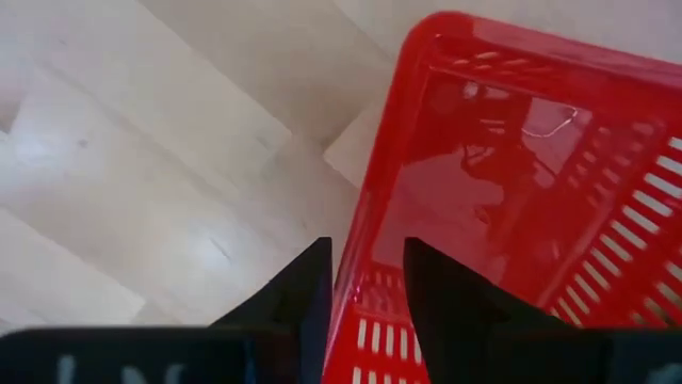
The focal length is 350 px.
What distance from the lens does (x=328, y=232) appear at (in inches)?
6.82

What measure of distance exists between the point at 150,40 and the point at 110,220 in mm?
105

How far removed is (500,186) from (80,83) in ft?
0.61

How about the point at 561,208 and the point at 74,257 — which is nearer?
the point at 561,208

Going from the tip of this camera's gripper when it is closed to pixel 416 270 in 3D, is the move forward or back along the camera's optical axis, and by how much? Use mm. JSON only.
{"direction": "back", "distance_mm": 19}

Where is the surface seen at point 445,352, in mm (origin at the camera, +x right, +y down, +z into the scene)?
(22, 34, 73)

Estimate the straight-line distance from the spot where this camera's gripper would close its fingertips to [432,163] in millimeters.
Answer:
48

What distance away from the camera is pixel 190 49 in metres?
0.14

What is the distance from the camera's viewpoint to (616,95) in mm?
118

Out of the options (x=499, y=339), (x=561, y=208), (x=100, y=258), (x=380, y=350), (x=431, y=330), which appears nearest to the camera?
(x=499, y=339)

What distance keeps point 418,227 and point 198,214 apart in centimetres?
11.1

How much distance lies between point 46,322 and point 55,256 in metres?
0.07

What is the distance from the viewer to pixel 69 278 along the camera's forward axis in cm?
22.0

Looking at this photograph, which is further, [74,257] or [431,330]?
[74,257]

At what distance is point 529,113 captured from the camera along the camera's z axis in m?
0.12

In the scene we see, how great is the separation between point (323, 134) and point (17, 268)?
22.5cm

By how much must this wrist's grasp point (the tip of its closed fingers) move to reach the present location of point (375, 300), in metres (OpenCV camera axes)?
(0.007, 0.034, 0.060)

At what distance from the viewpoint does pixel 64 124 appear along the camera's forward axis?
165 millimetres

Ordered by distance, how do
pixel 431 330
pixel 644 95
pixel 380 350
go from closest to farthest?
pixel 431 330 < pixel 644 95 < pixel 380 350

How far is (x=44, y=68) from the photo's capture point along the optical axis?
152mm

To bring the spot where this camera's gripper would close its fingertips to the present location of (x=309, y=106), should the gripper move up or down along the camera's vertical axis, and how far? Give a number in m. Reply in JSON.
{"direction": "up", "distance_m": 0.054}

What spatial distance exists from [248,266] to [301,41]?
0.398ft

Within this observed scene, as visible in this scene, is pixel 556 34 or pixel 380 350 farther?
pixel 380 350

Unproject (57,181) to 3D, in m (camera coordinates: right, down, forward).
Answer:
(-0.150, -0.006, 0.183)

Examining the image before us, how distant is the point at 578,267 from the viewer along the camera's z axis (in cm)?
14.8

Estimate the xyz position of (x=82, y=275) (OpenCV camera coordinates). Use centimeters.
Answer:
(-16.2, 5.3, 21.7)

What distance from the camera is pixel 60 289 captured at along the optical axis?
0.743ft
